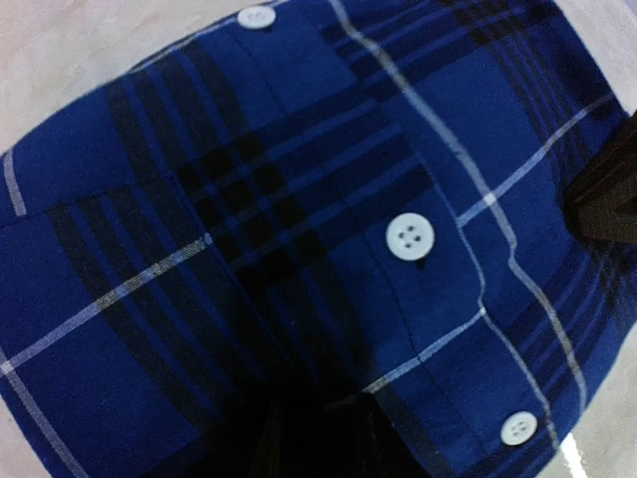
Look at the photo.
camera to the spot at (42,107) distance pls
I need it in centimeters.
11.9 cm
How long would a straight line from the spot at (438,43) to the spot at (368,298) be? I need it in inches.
4.0 in
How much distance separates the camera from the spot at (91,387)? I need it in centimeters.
8.0 cm
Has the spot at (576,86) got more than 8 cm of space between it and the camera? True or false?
true
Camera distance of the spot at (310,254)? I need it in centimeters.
9.9 cm
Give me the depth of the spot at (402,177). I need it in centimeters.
10.5 cm
